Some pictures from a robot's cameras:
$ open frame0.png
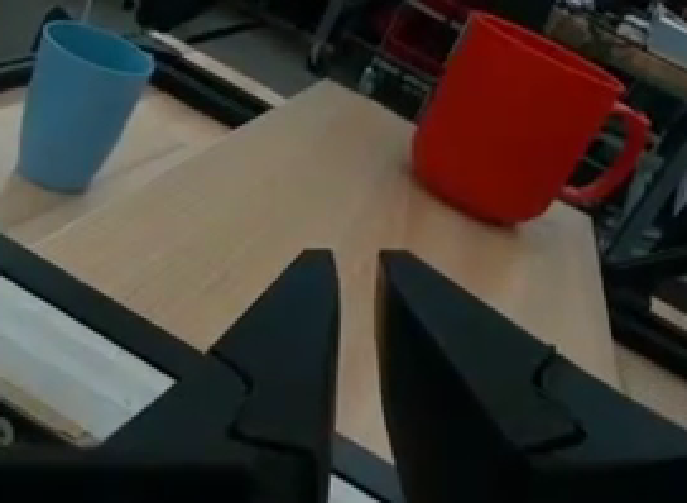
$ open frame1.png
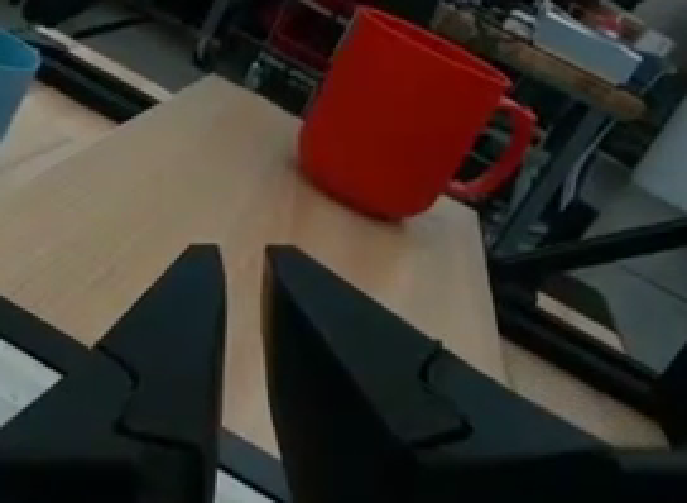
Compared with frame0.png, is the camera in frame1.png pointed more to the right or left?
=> right
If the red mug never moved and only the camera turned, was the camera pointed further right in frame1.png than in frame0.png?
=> yes
